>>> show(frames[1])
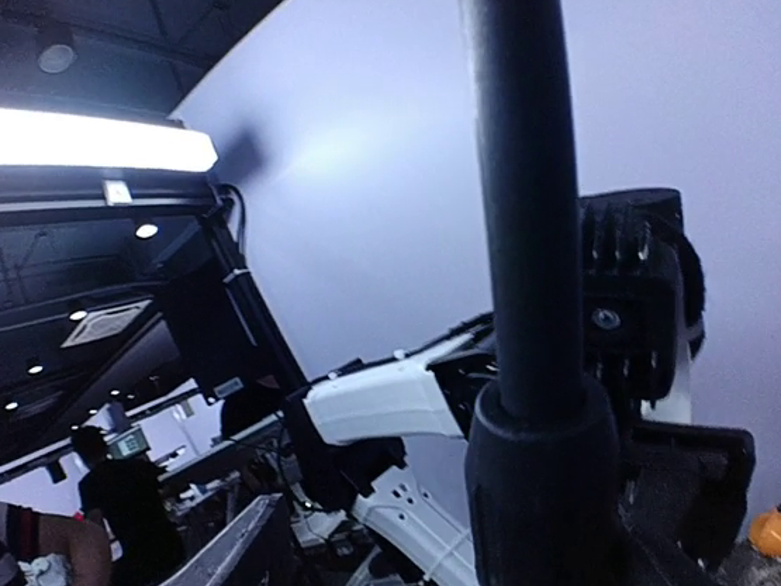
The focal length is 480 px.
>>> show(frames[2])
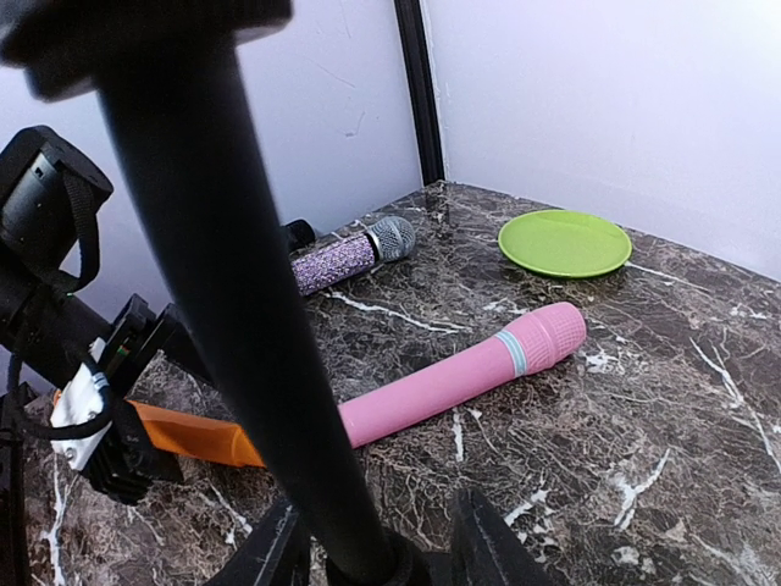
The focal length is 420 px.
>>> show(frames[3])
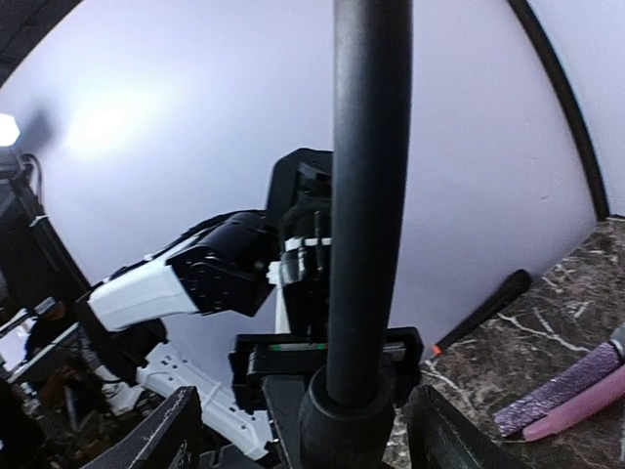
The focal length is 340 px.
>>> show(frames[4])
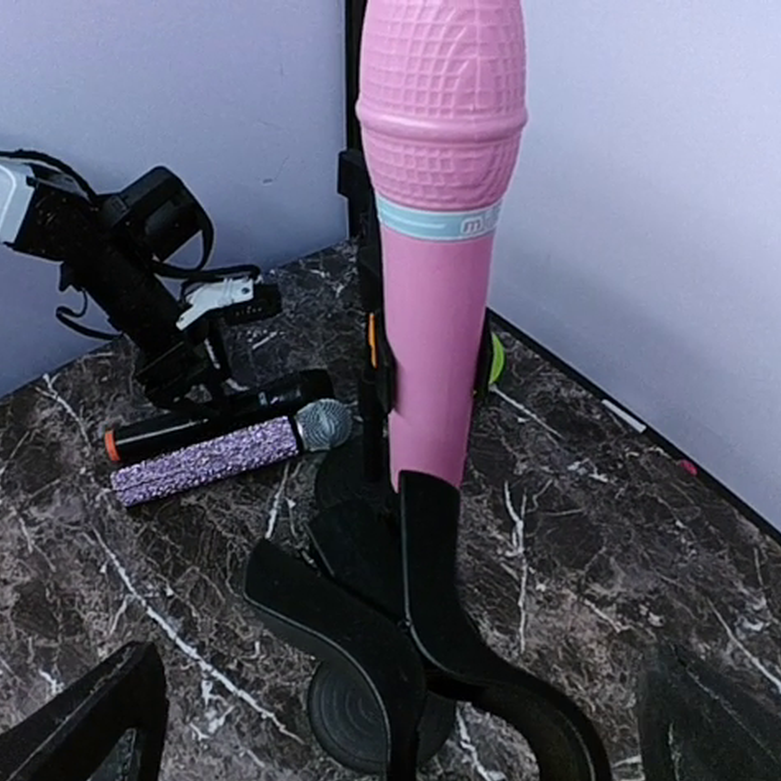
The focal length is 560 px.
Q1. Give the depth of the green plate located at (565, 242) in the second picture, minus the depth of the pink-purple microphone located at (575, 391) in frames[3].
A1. 154 mm

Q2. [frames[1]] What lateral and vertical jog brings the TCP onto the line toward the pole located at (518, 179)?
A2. 9 mm right, 74 mm up

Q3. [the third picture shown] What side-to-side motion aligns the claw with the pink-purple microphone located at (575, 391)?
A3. 333 mm right

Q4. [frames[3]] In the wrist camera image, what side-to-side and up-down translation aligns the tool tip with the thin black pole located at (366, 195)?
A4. 9 mm right, 71 mm up

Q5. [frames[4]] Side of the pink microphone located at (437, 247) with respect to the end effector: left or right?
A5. right

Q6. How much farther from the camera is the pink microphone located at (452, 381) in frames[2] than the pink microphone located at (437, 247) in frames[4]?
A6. 125 mm

